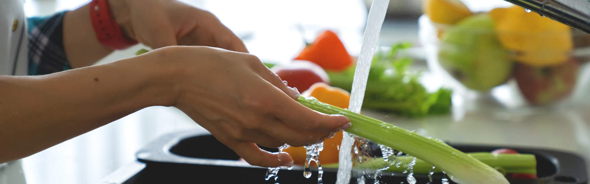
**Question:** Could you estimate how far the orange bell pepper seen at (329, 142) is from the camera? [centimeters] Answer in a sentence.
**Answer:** The depth at the orange bell pepper seen at (329, 142) is 76.8 centimetres.

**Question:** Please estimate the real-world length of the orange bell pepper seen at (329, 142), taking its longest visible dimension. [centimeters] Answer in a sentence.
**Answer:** Along its longest axis, the orange bell pepper seen at (329, 142) measures 7.8 centimetres.

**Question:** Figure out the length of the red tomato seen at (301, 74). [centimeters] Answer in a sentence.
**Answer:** At its longest, the red tomato seen at (301, 74) measures roughly 7.1 centimetres.

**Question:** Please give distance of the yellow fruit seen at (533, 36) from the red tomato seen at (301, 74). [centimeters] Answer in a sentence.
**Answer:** The distance of the yellow fruit seen at (533, 36) from the red tomato seen at (301, 74) is about 28.6 centimetres.

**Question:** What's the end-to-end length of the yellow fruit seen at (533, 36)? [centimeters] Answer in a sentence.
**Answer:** The physical length of the yellow fruit seen at (533, 36) comes to roughly 10.9 centimetres.

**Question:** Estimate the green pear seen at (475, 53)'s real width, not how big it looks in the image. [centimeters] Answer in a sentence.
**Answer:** The estimated width of the green pear seen at (475, 53) is 7.5 centimetres.

